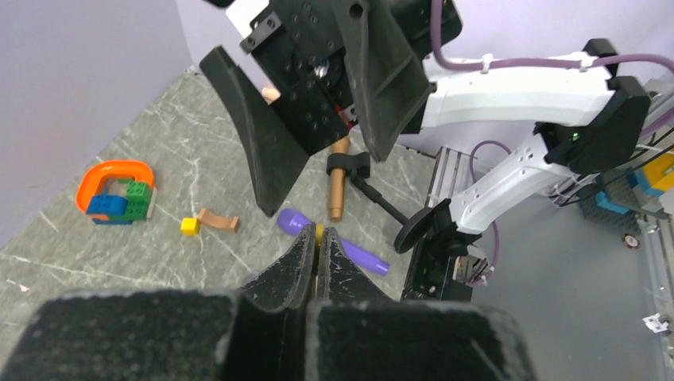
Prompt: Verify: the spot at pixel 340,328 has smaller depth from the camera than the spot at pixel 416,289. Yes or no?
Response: Yes.

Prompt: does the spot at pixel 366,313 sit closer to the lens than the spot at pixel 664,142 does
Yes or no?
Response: Yes.

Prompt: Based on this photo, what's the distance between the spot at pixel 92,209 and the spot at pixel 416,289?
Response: 0.616 metres.

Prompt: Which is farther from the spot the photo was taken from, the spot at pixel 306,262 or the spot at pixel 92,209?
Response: The spot at pixel 92,209.

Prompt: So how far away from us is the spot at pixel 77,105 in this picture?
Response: 0.658 metres.

